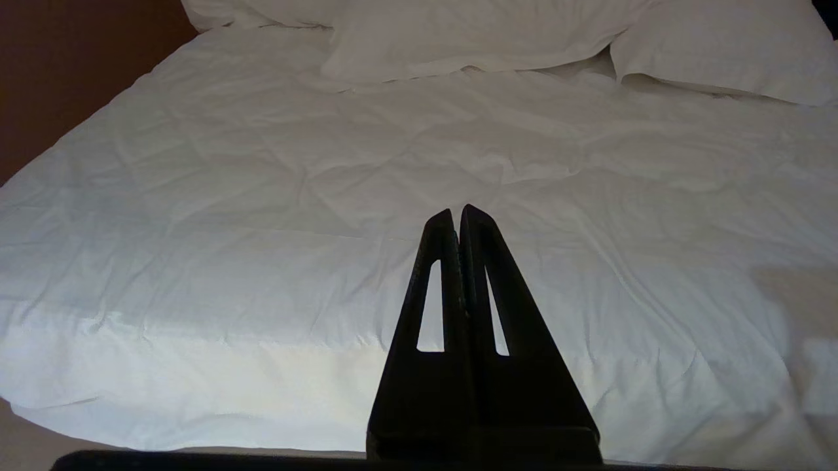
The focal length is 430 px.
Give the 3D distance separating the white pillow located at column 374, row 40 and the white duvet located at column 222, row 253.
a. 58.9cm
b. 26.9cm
a
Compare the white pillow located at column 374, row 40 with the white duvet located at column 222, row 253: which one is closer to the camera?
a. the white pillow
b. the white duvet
b
